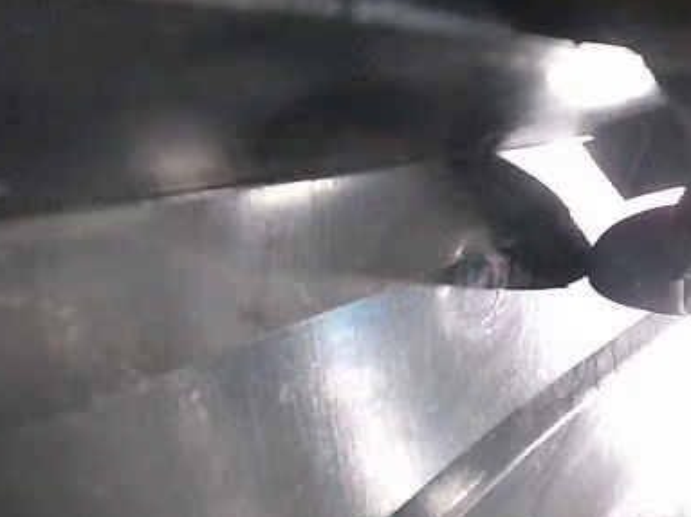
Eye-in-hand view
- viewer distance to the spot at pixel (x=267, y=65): 7 cm.
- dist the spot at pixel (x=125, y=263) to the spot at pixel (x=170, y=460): 3 cm.
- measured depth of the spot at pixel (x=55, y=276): 8 cm.
